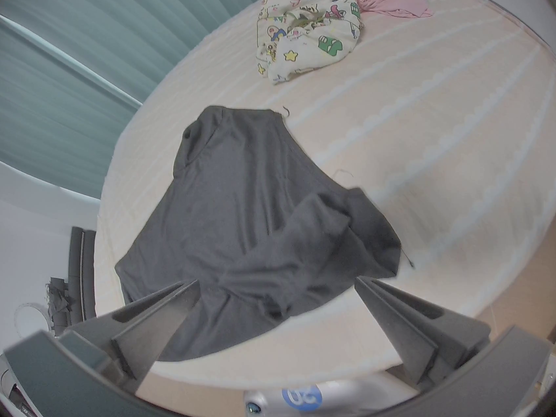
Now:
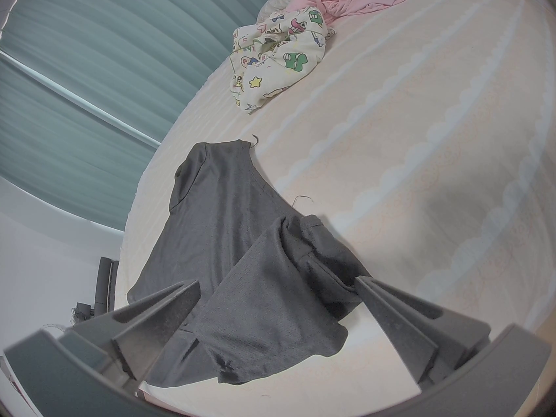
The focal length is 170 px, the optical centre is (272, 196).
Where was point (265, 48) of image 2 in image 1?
[296, 23]
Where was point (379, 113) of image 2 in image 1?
[406, 115]
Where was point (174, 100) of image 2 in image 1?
[162, 58]
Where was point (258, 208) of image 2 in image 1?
[297, 177]
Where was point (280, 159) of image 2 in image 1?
[317, 136]
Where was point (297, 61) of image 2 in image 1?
[331, 46]
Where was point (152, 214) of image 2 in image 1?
[142, 178]
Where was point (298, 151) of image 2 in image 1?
[335, 131]
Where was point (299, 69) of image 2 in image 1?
[333, 54]
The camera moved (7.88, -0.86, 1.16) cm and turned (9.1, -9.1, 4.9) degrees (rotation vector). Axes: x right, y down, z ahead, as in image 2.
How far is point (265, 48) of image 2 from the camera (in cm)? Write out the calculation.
Same point in image 1: (296, 23)
Lens distortion: too large to triangulate
Depth: about 28.3 cm
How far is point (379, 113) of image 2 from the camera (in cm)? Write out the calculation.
Same point in image 1: (406, 115)
Lens distortion: too large to triangulate
Depth: about 14.1 cm
